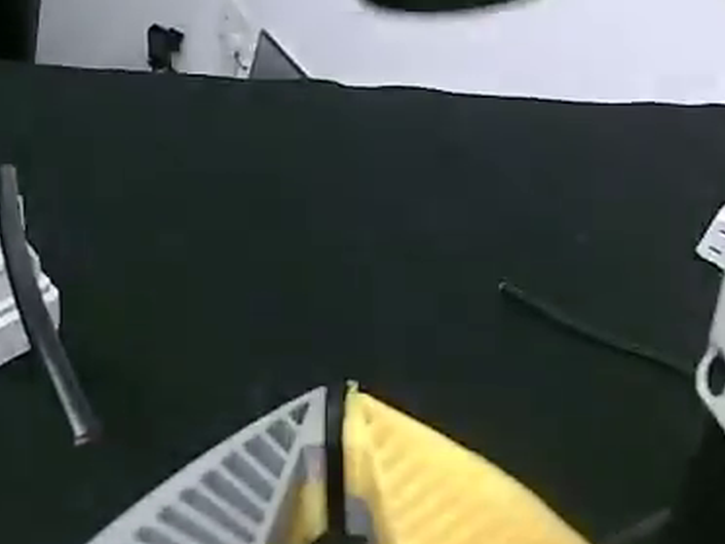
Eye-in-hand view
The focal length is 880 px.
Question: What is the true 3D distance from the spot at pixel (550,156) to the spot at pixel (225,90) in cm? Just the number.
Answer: 17.7

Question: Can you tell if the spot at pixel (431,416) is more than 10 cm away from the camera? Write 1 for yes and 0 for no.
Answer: 1

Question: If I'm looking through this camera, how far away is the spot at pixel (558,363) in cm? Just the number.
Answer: 35.9

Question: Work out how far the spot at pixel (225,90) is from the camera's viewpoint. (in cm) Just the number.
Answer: 44.2

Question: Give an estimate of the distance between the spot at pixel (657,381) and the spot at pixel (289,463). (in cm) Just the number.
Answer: 28.4

